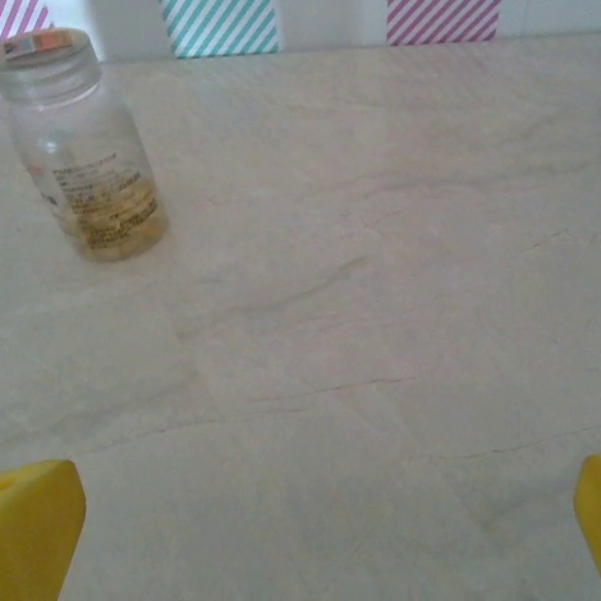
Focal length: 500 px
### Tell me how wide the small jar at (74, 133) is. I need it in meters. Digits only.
0.049

